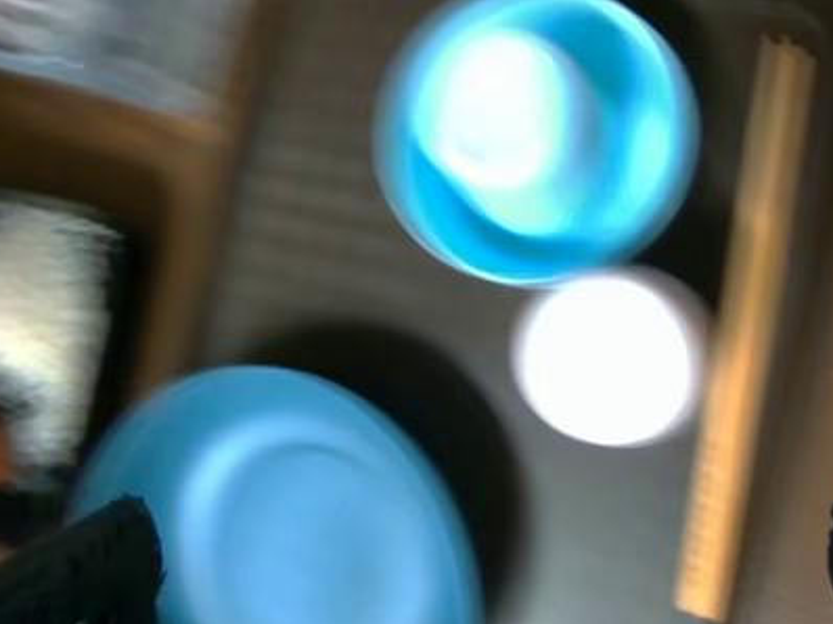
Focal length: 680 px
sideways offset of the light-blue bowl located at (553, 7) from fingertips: right: 3 cm
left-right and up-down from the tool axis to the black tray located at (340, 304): left: 7 cm, then down: 7 cm
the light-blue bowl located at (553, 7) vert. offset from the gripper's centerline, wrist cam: up: 7 cm
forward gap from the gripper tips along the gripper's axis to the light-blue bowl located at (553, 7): 22 cm
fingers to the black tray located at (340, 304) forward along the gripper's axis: 23 cm
